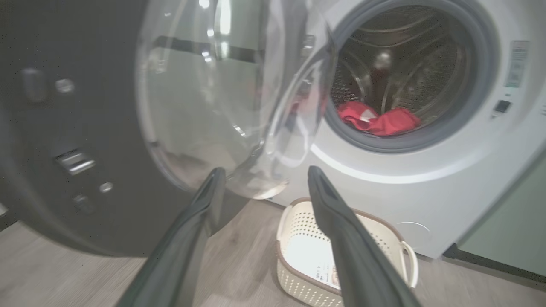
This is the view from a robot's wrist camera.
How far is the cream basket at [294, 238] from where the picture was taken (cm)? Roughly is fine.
Roughly 68 cm
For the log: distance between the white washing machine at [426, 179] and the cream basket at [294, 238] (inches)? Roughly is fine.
Roughly 16 in
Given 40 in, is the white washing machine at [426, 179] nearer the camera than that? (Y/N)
Y
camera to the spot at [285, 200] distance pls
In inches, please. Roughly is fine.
Roughly 29 in
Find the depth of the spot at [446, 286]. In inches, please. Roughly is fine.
Roughly 24 in
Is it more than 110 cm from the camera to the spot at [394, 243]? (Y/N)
N
